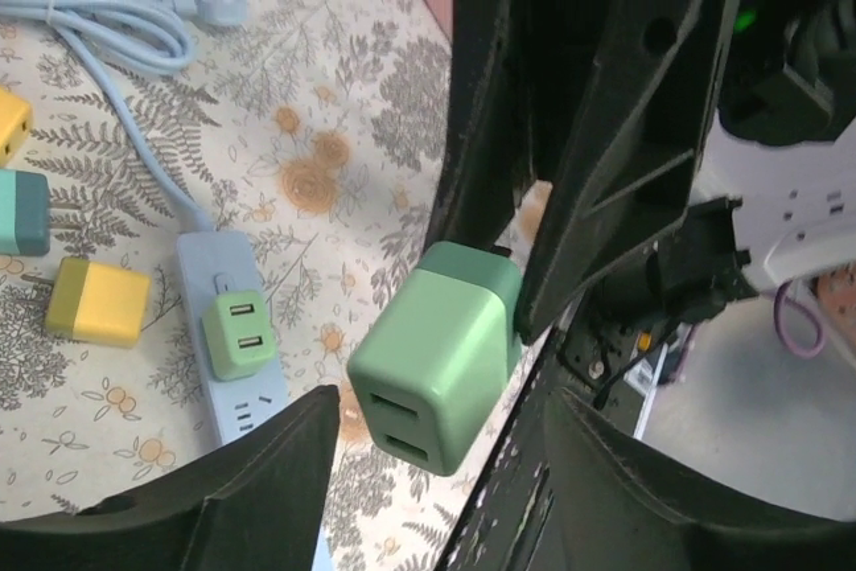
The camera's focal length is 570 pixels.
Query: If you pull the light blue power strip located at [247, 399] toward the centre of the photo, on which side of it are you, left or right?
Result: right
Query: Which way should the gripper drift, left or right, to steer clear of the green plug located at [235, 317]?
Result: right
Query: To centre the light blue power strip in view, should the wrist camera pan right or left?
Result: left
